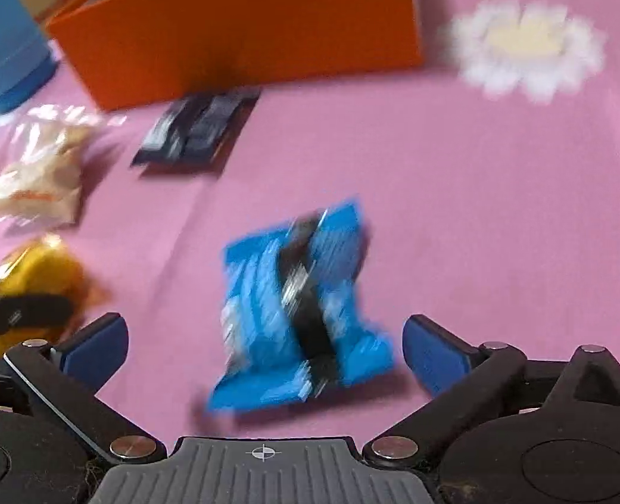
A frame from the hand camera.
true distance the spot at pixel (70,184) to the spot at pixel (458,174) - 0.248 metres.
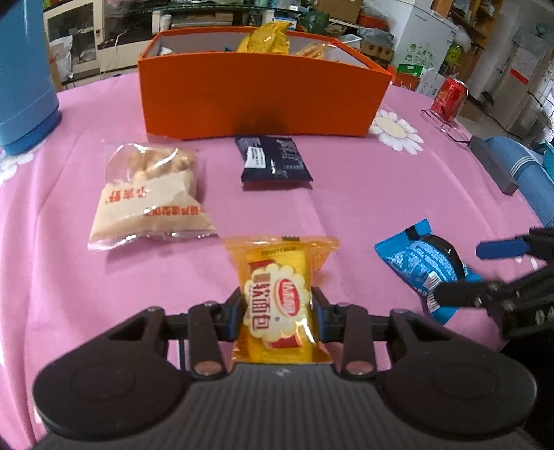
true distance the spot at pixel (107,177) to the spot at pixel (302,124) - 0.218 metres.
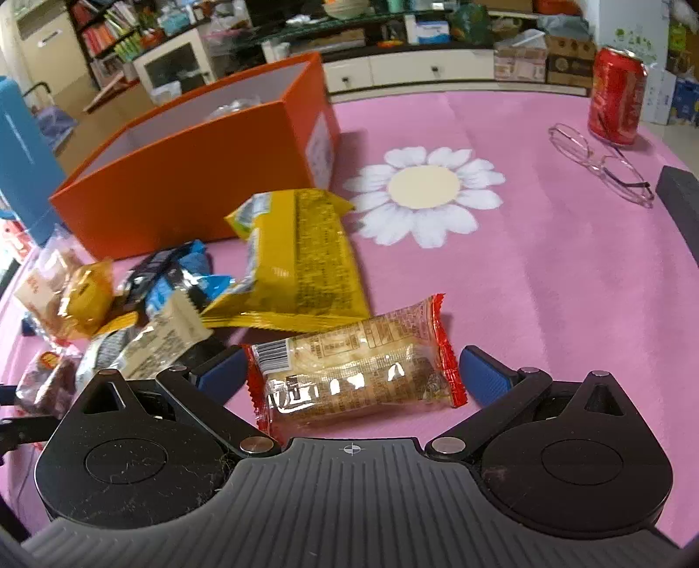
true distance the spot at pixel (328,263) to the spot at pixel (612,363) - 0.170 metres.
